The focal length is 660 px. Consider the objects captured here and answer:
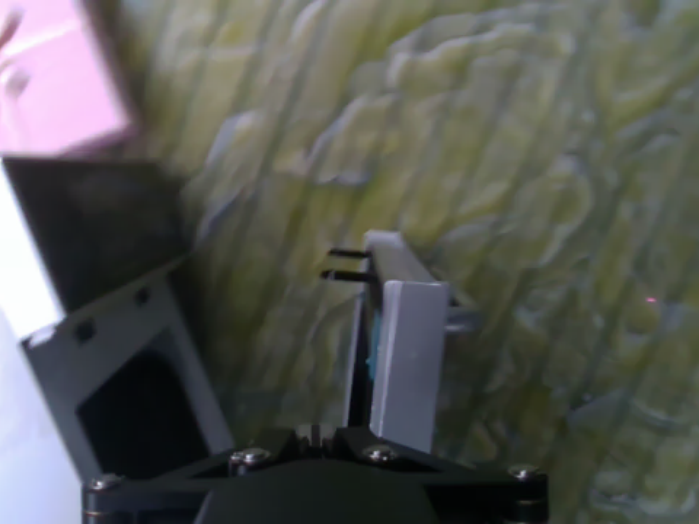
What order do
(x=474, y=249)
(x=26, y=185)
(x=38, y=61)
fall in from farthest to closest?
(x=474, y=249)
(x=38, y=61)
(x=26, y=185)

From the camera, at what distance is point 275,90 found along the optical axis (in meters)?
0.531

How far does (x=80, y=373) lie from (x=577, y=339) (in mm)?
398

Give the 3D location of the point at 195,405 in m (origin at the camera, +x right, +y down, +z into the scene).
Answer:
(-0.122, 0.114, 0.519)

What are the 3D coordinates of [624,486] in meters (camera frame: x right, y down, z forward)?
(0.238, 0.195, 0.583)

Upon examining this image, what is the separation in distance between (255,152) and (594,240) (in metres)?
0.288

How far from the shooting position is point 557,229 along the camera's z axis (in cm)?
54.5

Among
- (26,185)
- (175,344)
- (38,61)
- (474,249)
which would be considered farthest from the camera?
(474,249)

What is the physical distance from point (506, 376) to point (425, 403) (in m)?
0.288

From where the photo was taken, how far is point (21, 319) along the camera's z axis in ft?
0.954

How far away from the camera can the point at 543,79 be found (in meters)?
0.523

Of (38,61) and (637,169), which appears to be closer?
(38,61)

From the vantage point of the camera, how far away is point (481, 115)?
1.738 feet

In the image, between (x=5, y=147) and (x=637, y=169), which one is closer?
(x=5, y=147)

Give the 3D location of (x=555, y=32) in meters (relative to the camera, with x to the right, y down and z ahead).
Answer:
(0.160, -0.178, 0.516)

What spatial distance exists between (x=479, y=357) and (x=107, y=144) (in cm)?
34.9

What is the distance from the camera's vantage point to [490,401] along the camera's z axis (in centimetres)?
57.3

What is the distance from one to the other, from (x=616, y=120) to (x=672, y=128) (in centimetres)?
4.3

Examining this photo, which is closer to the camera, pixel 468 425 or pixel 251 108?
pixel 251 108

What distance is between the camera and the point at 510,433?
577 mm

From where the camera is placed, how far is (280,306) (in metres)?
0.564

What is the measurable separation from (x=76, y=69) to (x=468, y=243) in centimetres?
32.7

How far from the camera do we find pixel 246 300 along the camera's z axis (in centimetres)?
56.3
